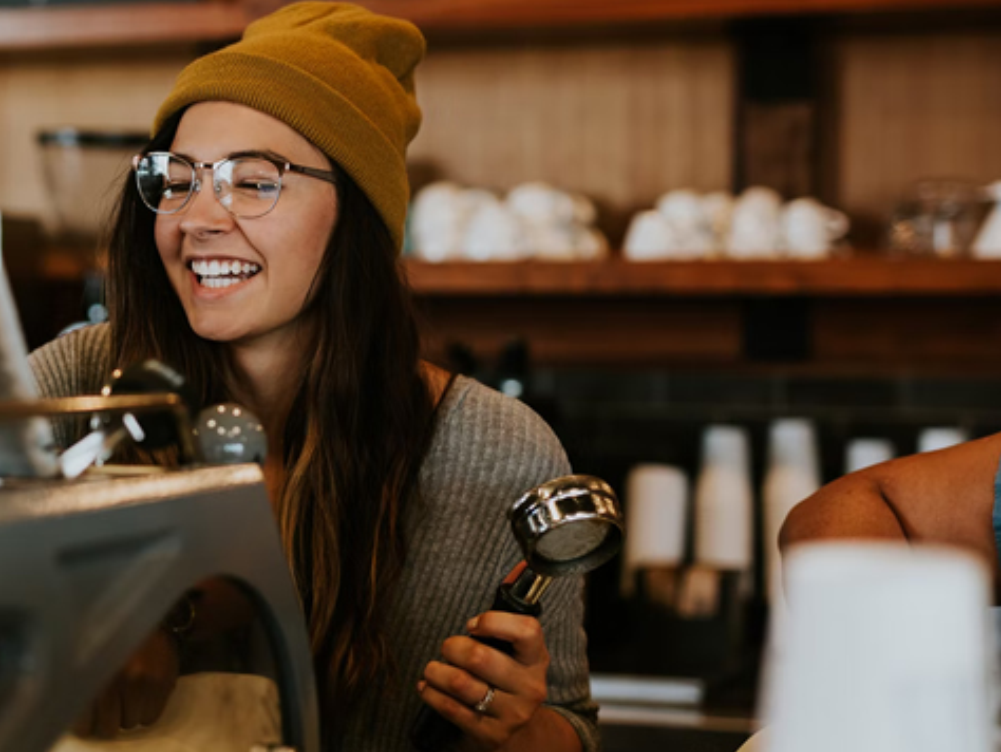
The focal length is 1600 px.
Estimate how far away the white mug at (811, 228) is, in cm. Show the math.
Opposite edges: (780, 228), (849, 228)
True size ≈ 11.1 cm
Size in pixels = 849 - 780 = 69 px
Depth = focal length · true size / size in pixels = 1600 · 11.1 / 69 = 257.4 cm
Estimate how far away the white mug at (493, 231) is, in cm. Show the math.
Opposite edges: (491, 195), (491, 260)
True size ≈ 11.0 cm
Size in pixels = 260 - 195 = 65 px
Depth = focal length · true size / size in pixels = 1600 · 11.0 / 65 = 270.8 cm
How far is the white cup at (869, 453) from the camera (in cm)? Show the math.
Opposite edges: (844, 464), (894, 448)
True size ≈ 8.6 cm
Size in pixels = √((894 - 844)² + (464 - 448)²) = 52 px
Depth = focal length · true size / size in pixels = 1600 · 8.6 / 52 = 264.6 cm
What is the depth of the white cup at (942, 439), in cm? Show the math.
Opposite edges: (916, 442), (966, 432)
True size ≈ 8.4 cm
Size in pixels = √((966 - 916)² + (442 - 432)²) = 51 px
Depth = focal length · true size / size in pixels = 1600 · 8.4 / 51 = 263.5 cm
